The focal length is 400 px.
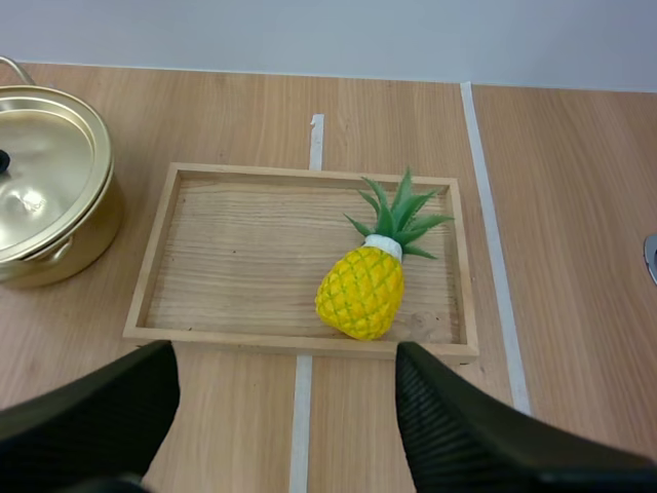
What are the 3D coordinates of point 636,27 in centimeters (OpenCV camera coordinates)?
(29.7, -21.7, 38.7)

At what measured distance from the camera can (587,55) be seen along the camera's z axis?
41.6 cm

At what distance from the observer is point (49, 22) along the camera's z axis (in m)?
0.40

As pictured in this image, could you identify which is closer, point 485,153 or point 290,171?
point 290,171

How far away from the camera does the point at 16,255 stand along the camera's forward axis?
26.0 cm

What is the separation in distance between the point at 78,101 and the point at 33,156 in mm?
60

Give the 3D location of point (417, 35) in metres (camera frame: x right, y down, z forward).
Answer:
(0.087, -0.217, 0.402)

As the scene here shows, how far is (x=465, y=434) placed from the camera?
0.07 meters

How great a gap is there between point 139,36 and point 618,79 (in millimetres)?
521

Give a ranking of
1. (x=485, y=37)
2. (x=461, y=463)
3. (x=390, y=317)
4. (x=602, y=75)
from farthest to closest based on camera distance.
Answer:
(x=602, y=75) > (x=485, y=37) > (x=390, y=317) > (x=461, y=463)

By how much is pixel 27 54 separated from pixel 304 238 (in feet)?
1.26

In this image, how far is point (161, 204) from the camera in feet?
1.12

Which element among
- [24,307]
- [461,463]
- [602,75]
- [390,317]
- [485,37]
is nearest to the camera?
[461,463]

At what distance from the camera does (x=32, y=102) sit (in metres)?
0.32

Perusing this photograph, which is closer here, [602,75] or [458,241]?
[458,241]

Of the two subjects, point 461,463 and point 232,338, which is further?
point 232,338

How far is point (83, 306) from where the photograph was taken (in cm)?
32.4

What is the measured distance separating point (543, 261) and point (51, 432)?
0.37 metres

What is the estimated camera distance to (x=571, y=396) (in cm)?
30.4

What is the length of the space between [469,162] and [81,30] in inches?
16.54

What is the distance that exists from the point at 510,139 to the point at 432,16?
0.14 meters

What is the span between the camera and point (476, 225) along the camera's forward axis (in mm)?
369

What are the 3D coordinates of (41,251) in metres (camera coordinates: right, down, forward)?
(-0.197, 0.001, 0.268)
